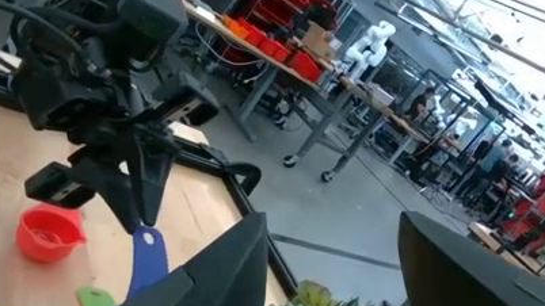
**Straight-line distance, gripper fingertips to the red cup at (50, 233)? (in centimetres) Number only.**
42.6

